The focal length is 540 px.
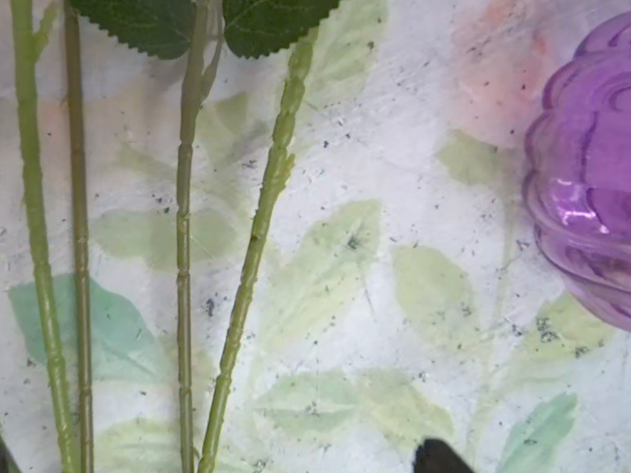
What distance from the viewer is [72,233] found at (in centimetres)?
16.2

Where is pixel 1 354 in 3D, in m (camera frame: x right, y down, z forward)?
(-0.100, 0.035, 0.162)

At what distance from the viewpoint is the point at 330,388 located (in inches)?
7.99

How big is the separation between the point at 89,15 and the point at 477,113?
0.435 ft

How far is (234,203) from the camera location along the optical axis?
17.6 centimetres

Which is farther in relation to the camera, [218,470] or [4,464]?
[218,470]

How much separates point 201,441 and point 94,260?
2.78 inches

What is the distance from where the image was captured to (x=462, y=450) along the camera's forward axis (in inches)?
8.95

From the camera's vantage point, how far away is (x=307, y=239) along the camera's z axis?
187mm

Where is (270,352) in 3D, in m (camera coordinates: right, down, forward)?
(-0.017, 0.036, 0.192)

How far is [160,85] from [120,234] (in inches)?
1.82

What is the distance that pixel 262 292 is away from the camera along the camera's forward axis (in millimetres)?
187

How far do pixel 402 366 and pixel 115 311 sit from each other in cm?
10.4

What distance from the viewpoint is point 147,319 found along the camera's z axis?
0.18m

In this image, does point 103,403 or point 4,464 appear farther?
point 103,403

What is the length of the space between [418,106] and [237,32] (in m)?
0.07

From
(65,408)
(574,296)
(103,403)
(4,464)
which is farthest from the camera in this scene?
(574,296)

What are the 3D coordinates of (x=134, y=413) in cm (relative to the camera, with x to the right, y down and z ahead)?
(-6.2, 5.5, 18.1)

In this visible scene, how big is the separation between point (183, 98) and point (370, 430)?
131 mm

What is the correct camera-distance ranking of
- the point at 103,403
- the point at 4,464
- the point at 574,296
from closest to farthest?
the point at 4,464
the point at 103,403
the point at 574,296

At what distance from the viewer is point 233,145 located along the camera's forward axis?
17.2cm

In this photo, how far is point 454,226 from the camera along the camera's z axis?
0.670 ft
